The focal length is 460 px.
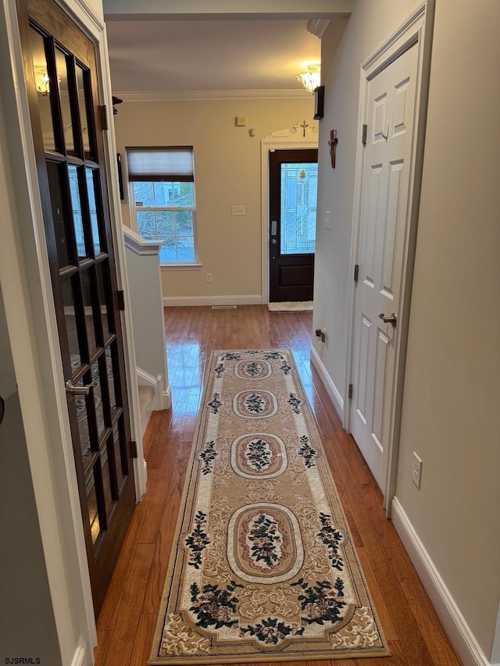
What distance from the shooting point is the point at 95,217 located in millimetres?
1785

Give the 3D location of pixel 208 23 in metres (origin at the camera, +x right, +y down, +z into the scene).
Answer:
(-0.31, -2.35, 3.46)

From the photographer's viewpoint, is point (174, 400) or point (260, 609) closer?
point (260, 609)

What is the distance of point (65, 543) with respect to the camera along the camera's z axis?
53.8 inches

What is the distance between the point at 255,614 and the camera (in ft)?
5.52

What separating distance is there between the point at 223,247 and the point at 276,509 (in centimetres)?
455

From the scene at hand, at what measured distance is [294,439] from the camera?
9.57 feet

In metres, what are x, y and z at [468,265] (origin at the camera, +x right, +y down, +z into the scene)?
(0.68, -0.21, 1.42)

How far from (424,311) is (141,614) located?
1.57m

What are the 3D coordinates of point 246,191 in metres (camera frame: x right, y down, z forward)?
(-0.05, -1.89, 6.11)

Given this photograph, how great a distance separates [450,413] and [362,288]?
1173mm

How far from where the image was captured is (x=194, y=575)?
6.12 ft

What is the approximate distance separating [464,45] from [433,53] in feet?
0.87

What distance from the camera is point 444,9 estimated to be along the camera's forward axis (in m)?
1.55

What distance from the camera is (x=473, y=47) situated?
1.37 metres

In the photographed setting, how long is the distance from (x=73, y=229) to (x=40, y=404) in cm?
62

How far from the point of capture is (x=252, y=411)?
10.8 ft

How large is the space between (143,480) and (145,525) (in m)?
0.27

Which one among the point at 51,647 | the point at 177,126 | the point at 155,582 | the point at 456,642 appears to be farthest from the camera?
the point at 177,126

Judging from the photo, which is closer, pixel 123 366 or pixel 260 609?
pixel 260 609

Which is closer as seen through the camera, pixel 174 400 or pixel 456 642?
pixel 456 642

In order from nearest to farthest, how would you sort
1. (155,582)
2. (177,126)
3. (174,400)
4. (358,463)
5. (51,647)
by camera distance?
1. (51,647)
2. (155,582)
3. (358,463)
4. (174,400)
5. (177,126)

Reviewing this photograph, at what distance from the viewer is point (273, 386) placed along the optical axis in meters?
3.73
